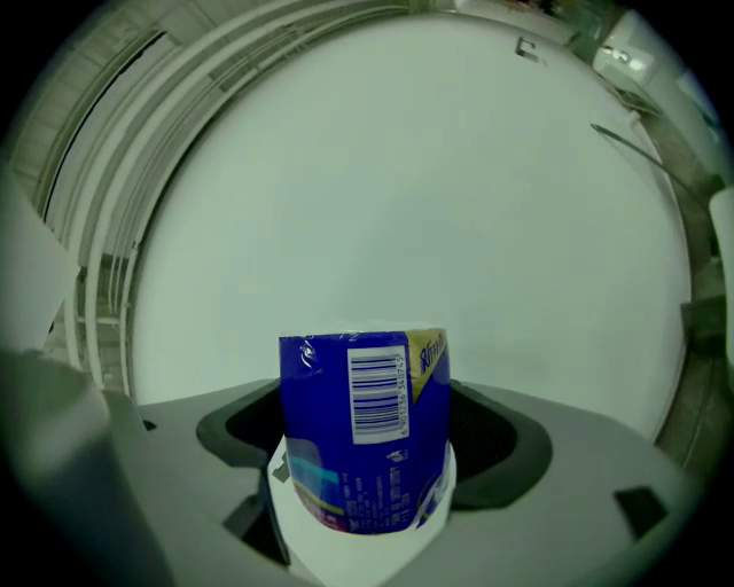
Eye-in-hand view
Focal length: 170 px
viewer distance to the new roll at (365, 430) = 6.7 cm.
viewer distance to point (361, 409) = 7.0 cm.
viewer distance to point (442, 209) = 22.0 cm.
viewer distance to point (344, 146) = 27.4 cm.
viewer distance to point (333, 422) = 6.8 cm.
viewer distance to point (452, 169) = 22.1 cm.
